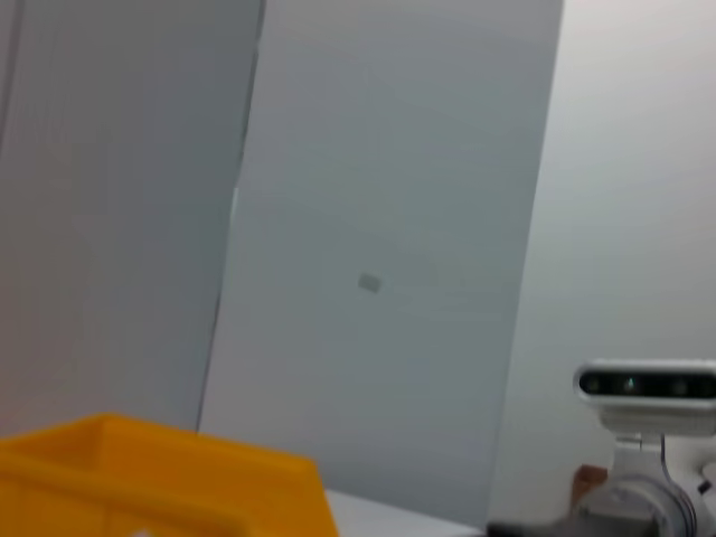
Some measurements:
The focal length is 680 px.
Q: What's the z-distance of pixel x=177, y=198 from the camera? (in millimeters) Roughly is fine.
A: 782
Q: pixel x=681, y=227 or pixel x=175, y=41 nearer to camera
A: pixel x=175, y=41
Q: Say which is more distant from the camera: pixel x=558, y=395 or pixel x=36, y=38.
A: pixel x=558, y=395
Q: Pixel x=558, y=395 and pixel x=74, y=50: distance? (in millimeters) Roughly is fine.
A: 2409
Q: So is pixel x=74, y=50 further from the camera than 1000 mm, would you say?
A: no
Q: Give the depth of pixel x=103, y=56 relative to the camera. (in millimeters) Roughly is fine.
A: 625
